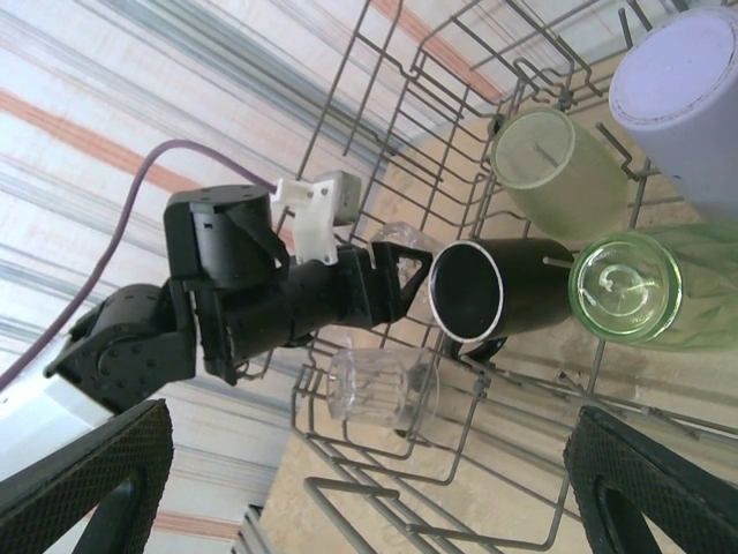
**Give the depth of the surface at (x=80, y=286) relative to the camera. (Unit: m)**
0.698

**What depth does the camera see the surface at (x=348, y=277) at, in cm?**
37.2

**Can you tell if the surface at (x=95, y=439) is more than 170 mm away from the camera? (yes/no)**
No.

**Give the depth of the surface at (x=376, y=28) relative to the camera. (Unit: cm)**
65.4

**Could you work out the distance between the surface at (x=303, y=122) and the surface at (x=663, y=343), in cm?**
76.3

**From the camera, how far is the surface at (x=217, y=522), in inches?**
31.1

